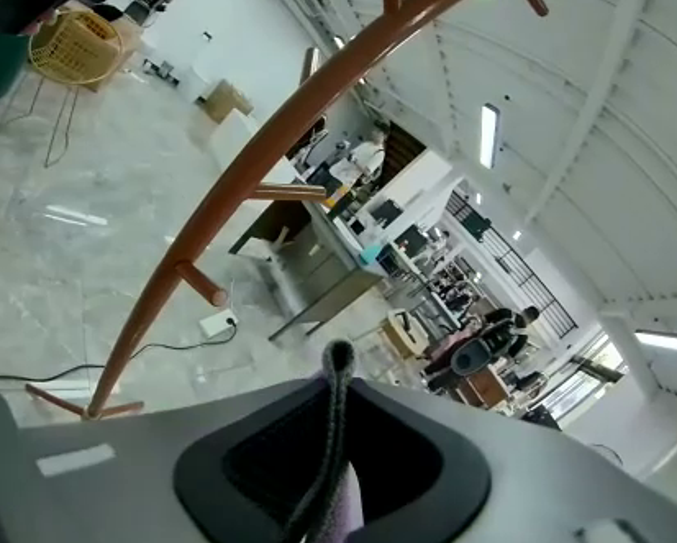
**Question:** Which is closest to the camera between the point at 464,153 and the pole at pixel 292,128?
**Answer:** The pole at pixel 292,128 is the nearer one.

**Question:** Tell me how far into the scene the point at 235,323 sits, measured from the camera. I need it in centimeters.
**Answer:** Somewhere near 137.0 cm.

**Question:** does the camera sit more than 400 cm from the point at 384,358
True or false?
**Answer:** False.

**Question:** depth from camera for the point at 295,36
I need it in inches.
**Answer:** The point at 295,36 sits about 133.0 in away.

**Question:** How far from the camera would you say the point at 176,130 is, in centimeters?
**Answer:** The camera is 231.3 cm from the point at 176,130.

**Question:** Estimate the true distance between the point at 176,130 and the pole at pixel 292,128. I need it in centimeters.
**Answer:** It's about 317.7 cm.

